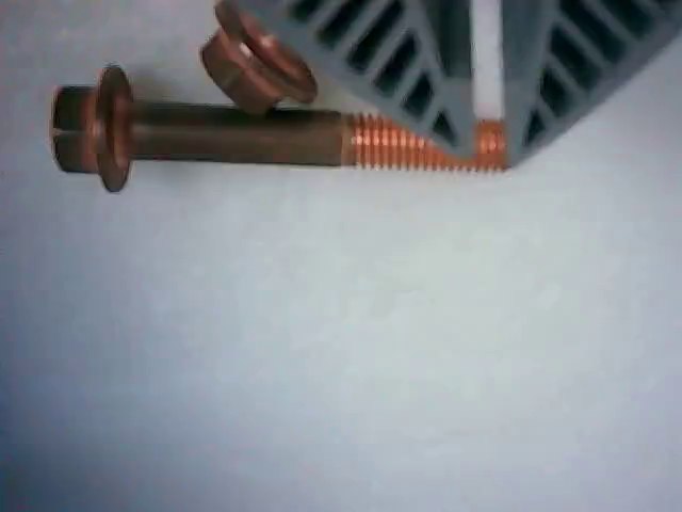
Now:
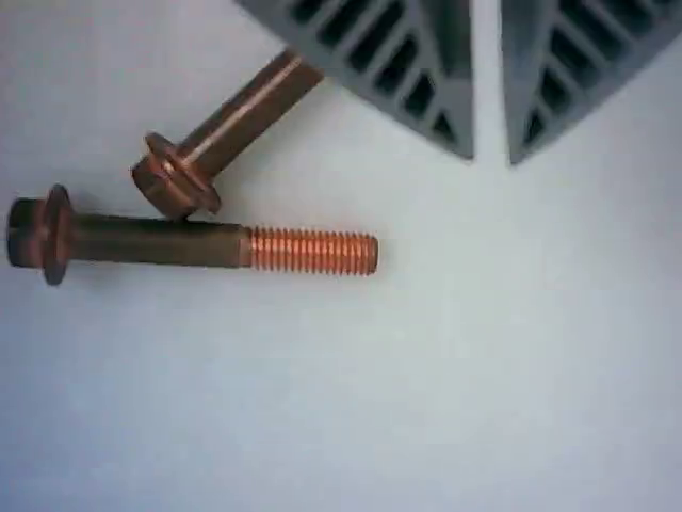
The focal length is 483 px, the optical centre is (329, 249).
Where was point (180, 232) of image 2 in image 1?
moved
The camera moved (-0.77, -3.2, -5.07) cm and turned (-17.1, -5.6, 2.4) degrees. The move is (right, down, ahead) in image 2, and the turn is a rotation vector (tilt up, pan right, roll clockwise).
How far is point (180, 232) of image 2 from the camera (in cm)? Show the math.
Same point in image 1: it moved, so can't triangulate
Estimated depth ≈ 20.5 cm
